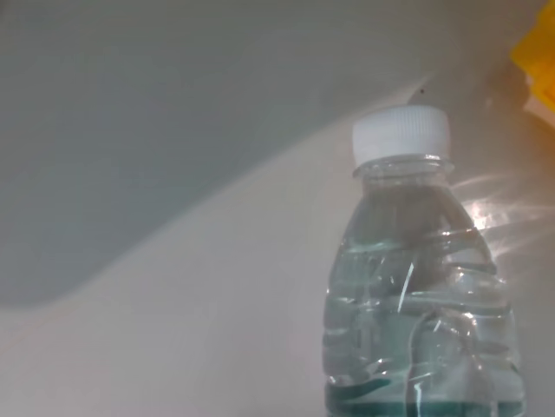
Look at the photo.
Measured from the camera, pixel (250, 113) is 212 millimeters away.
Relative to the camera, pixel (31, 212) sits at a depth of 199 millimeters.
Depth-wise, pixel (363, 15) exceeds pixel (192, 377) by 30 millimeters.
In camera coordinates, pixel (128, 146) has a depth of 206 millimeters.
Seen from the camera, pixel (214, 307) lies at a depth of 197 millimeters.
